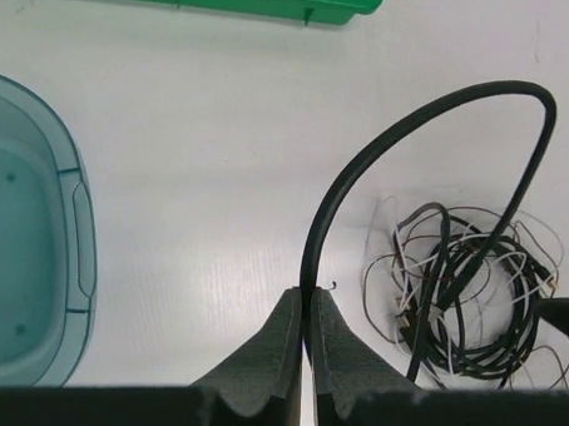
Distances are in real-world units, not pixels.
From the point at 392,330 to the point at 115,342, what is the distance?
0.866 feet

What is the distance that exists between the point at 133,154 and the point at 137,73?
7.6cm

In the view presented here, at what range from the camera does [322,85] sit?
0.508 meters

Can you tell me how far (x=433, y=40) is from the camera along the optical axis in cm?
54.7

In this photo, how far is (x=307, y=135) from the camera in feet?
1.627

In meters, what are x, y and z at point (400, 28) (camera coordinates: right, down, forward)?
(0.127, -0.201, 0.540)

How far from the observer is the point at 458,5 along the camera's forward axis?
0.563 m

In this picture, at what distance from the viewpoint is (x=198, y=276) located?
452mm

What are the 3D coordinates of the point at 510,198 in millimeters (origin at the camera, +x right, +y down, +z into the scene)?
(257, -17, 544)

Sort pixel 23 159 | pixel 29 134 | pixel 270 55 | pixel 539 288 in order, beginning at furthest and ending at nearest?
pixel 539 288
pixel 270 55
pixel 23 159
pixel 29 134

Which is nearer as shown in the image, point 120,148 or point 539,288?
point 120,148

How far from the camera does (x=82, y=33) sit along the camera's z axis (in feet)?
1.501

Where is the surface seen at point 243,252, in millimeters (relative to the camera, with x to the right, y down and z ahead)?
(-38, 37, 465)

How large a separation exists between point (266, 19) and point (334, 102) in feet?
0.346

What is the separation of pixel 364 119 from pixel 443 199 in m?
0.121

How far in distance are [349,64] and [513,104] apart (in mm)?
205

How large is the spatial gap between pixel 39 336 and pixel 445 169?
0.424 meters

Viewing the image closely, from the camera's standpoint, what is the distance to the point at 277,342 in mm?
97

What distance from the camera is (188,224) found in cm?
45.6

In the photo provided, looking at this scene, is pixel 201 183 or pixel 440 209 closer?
pixel 201 183

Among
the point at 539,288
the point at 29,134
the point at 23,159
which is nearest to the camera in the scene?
the point at 29,134

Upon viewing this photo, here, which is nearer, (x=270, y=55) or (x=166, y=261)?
(x=166, y=261)

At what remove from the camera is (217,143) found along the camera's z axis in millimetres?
473
